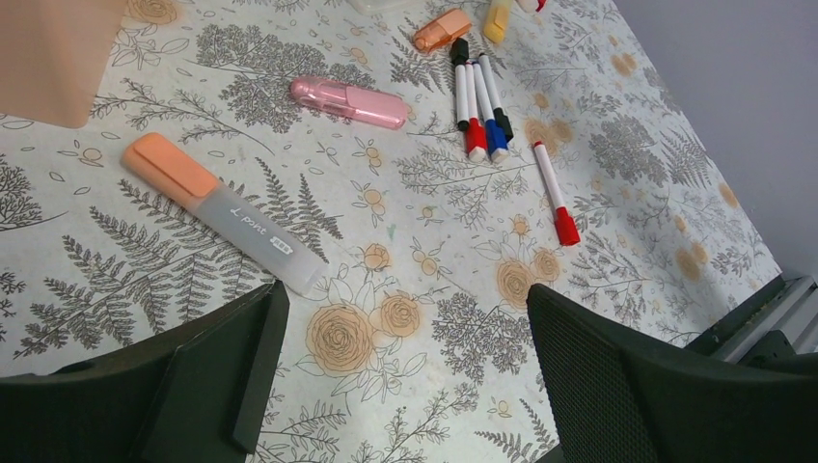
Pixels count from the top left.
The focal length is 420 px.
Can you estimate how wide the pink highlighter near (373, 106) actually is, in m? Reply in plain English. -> roughly 0.023 m
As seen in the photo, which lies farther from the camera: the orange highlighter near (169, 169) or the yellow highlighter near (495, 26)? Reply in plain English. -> The yellow highlighter, it's more distant.
